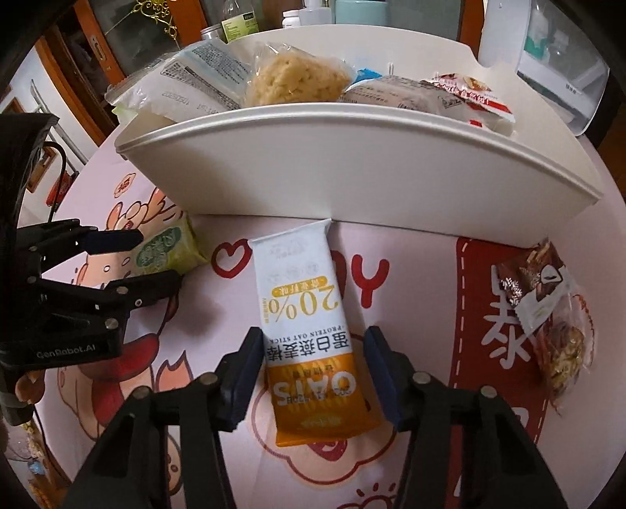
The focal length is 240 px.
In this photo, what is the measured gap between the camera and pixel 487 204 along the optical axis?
3.90 inches

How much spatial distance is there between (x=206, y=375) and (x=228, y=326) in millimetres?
62

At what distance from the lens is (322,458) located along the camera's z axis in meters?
0.100

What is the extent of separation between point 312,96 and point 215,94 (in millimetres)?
71

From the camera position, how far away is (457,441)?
0.092m

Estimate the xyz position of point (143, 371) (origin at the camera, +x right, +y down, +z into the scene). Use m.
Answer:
(-0.121, 0.072, 0.127)

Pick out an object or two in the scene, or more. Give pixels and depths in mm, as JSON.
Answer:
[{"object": "oat bar", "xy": [308, 333], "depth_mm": 112}, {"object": "full white bin", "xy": [352, 172], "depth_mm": 105}]

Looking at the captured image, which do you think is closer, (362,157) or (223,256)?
(362,157)

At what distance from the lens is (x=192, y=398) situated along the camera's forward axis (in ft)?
0.204

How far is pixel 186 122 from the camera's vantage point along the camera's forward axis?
0.081m

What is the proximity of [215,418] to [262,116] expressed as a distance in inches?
4.30

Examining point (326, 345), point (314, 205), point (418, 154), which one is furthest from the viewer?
point (314, 205)

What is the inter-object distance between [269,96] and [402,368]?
0.165 m

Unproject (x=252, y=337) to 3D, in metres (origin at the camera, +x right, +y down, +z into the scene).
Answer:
(-0.029, 0.032, 0.107)

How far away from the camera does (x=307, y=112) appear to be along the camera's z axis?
75mm

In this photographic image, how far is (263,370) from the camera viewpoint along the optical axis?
0.123 meters

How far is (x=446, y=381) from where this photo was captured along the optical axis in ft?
0.357

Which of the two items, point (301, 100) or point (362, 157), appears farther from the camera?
point (301, 100)
